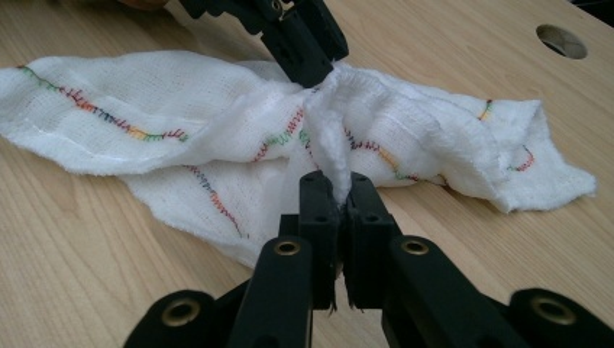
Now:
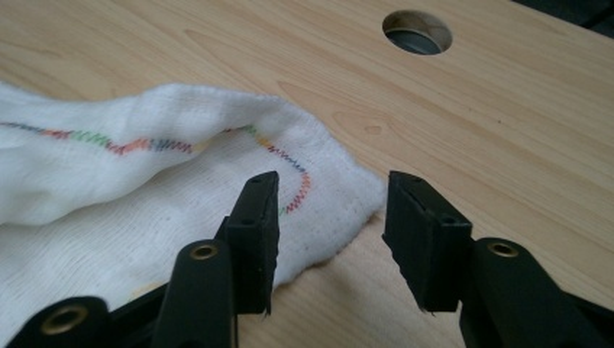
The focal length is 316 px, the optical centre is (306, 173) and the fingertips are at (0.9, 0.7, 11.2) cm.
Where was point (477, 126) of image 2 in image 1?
[605, 110]
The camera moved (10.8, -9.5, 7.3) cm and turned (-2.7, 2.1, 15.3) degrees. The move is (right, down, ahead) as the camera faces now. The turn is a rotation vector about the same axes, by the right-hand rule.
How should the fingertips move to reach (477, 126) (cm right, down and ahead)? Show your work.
Same point in image 1: (605, 110)
Lens distortion: small
Corrected for the turn = (605, 110) rotated by (2.7, -2.1, -15.3) degrees = (560, 22)
Disparity in y = 22 - 126 = -104 px
Pixels from centre = 22 - 173 = -151 px
Depth = (focal length * move down - pixels from centre * move ahead) / disparity = (316 * (-9.5) - (-151) * 7.3) / (-104) = (-3002 - (-1102.3)) / (-104) = -1899.7 / (-104) = 18.3 cm
Right of the camera = (x - centre x) * depth / focal length = (477 - 306) * 18.3 / 316 = 9.9 cm
Down from the camera = (y - centre y) * depth / focal length = (126 - 173) * 18.3 / 316 = -2.7 cm
Offset = (right, down, depth) - fingertips = (9.9, -2.7, 18.3) - (0.9, 0.7, 11.2) = (9.0, -3.4, 7.1) cm
Would closing now pinch that exact spot? no
